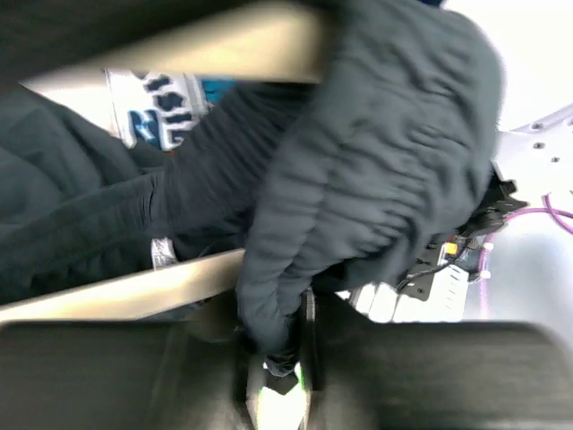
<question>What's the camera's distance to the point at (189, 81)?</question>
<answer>around 31.4 centimetres</answer>
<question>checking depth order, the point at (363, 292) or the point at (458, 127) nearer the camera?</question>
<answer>the point at (458, 127)</answer>
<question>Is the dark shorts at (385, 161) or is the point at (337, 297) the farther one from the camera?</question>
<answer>the point at (337, 297)</answer>
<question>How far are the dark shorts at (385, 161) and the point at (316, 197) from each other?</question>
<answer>around 1.6 centimetres</answer>
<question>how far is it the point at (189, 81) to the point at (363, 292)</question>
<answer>around 28.9 centimetres</answer>
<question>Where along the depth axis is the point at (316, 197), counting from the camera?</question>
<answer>around 7.3 centimetres</answer>
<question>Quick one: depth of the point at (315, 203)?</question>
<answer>around 7.3 centimetres</answer>
